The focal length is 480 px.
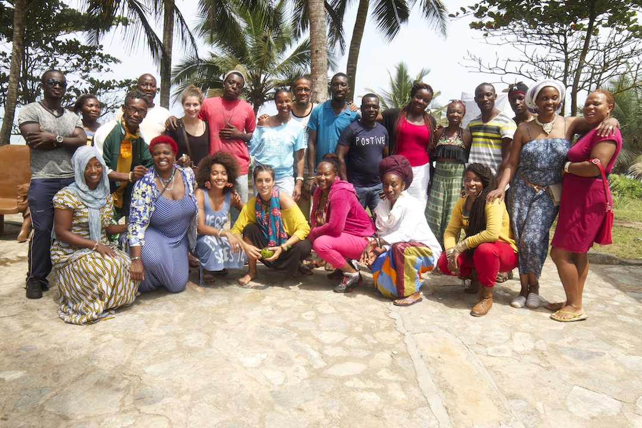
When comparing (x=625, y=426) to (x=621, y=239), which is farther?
(x=621, y=239)

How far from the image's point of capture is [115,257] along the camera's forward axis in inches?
151

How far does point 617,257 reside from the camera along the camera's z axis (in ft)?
19.8

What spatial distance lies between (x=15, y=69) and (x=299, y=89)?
847 cm

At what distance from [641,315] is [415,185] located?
2320 millimetres

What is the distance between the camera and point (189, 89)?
197 inches

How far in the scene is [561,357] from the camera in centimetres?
330

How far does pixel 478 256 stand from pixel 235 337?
7.03 ft

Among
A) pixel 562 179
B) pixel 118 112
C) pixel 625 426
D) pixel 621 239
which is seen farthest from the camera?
pixel 621 239

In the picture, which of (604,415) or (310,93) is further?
(310,93)

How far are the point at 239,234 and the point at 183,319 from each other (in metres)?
1.11

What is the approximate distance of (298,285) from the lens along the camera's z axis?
15.6 ft

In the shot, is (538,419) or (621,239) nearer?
(538,419)

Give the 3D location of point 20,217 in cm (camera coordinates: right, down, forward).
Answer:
(-507, 6, 805)

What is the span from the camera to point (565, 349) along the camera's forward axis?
342cm

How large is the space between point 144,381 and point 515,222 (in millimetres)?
3288

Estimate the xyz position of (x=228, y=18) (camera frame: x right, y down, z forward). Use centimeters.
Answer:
(-287, -607, 1483)

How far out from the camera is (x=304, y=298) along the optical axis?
4355 millimetres

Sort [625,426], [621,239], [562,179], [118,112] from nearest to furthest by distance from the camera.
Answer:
[625,426]
[562,179]
[118,112]
[621,239]

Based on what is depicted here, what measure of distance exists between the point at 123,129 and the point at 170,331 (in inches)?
81.6

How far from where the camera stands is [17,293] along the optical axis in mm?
4254

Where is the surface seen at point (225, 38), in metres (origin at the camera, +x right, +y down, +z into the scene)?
(-3.25, -5.96, 16.25)

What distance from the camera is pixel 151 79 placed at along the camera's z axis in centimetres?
513
